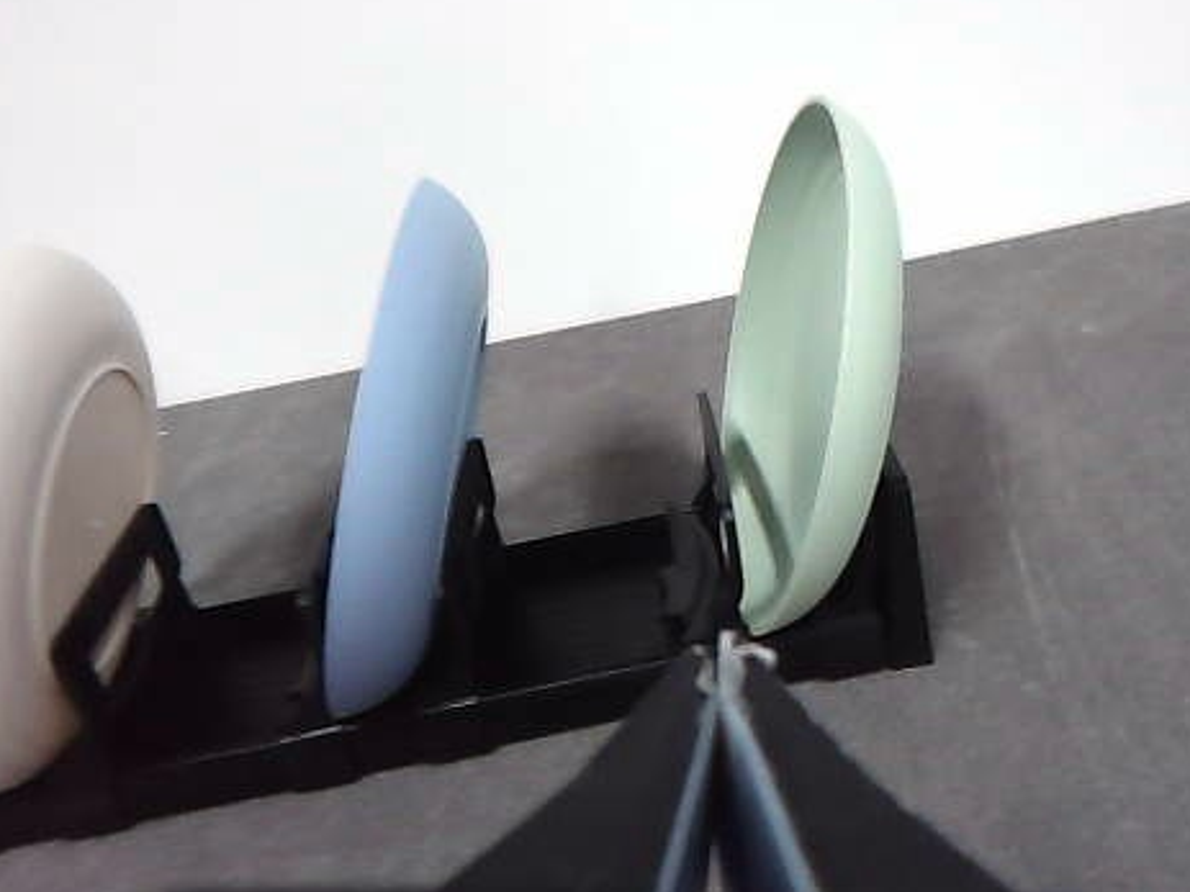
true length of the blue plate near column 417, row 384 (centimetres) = 17.6
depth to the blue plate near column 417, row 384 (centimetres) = 34.6
